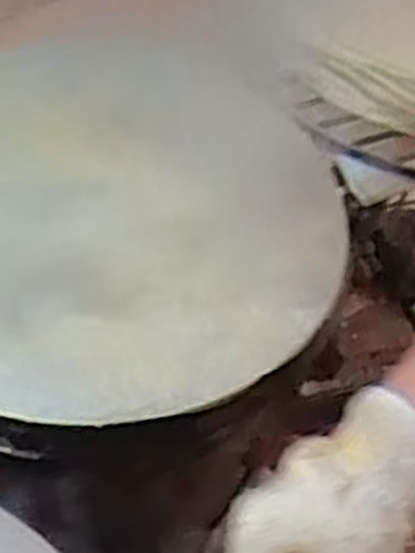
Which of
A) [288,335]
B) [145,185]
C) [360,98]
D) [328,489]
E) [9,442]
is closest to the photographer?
[328,489]

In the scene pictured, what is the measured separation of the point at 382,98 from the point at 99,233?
340 millimetres

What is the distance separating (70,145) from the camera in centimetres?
73.8

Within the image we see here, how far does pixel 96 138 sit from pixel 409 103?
0.290m

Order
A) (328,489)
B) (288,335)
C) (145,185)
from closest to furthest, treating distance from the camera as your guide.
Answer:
(328,489)
(288,335)
(145,185)

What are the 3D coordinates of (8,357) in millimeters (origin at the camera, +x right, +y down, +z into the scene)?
(-128, 52, 560)

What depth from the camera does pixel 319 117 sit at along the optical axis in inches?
32.91

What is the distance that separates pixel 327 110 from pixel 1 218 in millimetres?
351

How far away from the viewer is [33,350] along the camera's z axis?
0.567 m

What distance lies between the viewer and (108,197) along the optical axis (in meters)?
0.656

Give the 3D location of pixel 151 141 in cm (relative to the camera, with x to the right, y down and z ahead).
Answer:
(-4.5, -10.5, 70.7)

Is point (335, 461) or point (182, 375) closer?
point (335, 461)

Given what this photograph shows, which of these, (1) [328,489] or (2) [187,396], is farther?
(2) [187,396]

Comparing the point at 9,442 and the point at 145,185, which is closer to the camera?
the point at 9,442

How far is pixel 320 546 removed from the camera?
0.424 meters

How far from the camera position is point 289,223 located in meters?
0.684

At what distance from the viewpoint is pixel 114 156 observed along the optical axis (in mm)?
709

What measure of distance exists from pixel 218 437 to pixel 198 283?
114 millimetres

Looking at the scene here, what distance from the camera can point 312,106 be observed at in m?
0.837

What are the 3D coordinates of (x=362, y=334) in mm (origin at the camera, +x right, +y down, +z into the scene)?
(202, 78, 1201)

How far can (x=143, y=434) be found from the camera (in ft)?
1.855

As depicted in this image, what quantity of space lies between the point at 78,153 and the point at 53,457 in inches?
10.64

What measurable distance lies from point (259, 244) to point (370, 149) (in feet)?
0.721
